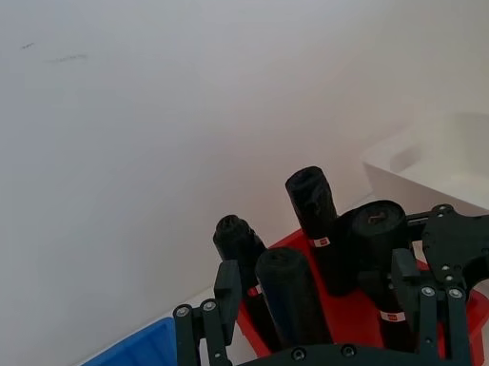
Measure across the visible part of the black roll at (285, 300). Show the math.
True size ≈ 3.9 cm
Endpoints: (268, 306), (317, 290)
Size in the image = sqrt((317 - 268)^2 + (306 - 290)^2) = 52 px
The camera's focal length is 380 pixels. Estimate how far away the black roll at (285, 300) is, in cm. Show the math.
Distance from the camera = focal length * true size / size in the image = 380 * 3.9 / 52 = 28.5 cm
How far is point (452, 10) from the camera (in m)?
0.68
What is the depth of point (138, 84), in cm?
45.3
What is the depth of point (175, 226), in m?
0.50
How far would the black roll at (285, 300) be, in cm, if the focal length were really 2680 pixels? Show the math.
Distance from the camera = focal length * true size / size in the image = 2680 * 3.9 / 52 = 201.0 cm
